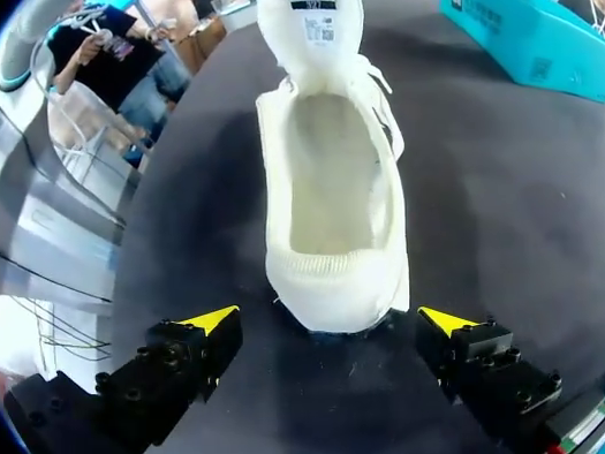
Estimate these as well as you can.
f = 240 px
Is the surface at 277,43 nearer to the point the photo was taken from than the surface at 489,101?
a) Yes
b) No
a
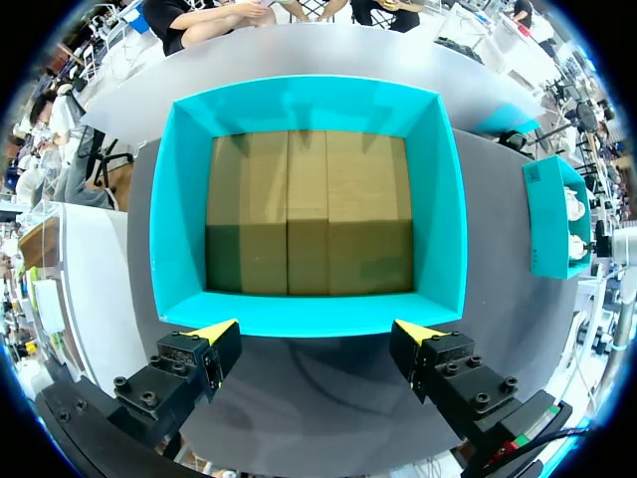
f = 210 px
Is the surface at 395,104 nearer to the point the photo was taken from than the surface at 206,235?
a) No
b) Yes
b
